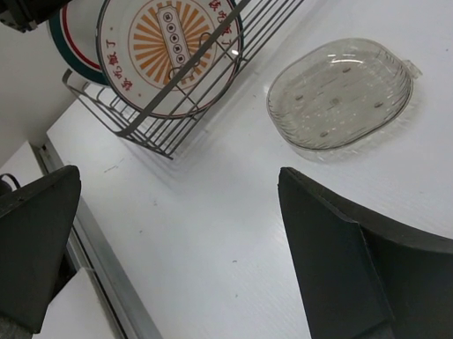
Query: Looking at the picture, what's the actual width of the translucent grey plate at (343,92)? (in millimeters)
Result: Just about 145 millimeters.
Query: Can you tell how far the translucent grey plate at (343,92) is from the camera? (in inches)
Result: 15.5 inches.
